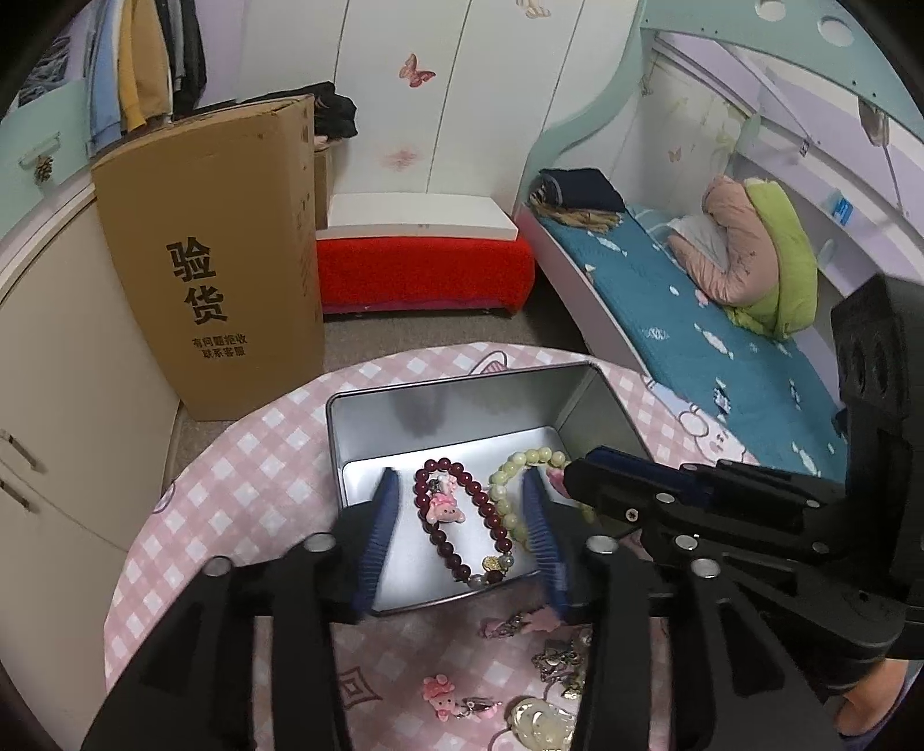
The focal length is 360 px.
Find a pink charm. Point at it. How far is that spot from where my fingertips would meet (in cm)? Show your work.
Where the fingertips would meet: pixel (463, 480), depth ≈ 13.1 cm
Pink charm: pixel (444, 506), depth ≈ 18.4 cm
Ahead = object depth - fingertip depth = 18.4 - 13.1 = 5.3 cm
Right of the fingertips ≈ -1.0 cm
Down from the fingertips ≈ 2.9 cm
Total distance = √(ahead² + right² + down²) = √(5.3² + (-1.0)² + 2.9²) = 6.1 cm
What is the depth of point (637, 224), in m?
1.408
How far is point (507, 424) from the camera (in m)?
0.218
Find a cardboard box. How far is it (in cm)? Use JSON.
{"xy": [207, 204], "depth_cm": 46.0}
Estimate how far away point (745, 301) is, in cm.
99.9
